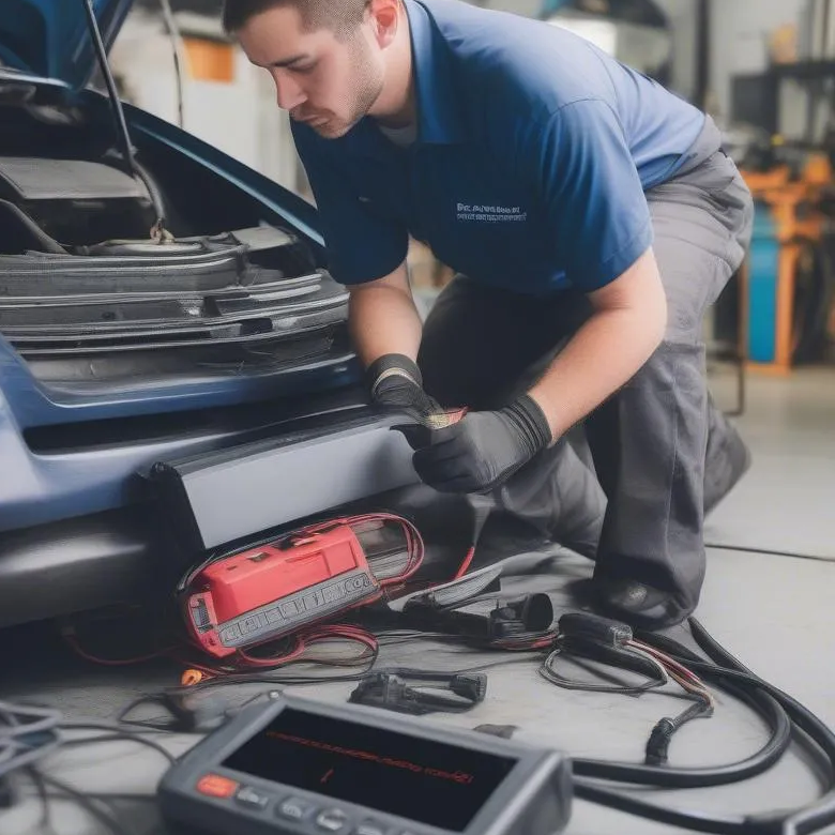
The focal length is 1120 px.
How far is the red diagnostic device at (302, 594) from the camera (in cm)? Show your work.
Endpoints: (186, 625), (417, 529)
Actual span ~ 31.0 cm
Span in pixels = sqrt((417 - 186)**2 + (625 - 529)**2) = 250 px
Distance = focal length * actual span / span in pixels = 1120 * 31.0 / 250 = 138.9 cm
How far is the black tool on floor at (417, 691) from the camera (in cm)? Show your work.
Endpoints: (353, 689), (484, 698)
Actual span ~ 15.5 cm
Span in pixels = sqrt((484 - 353)**2 + (698 - 689)**2) = 131 px
Distance = focal length * actual span / span in pixels = 1120 * 15.5 / 131 = 132.5 cm
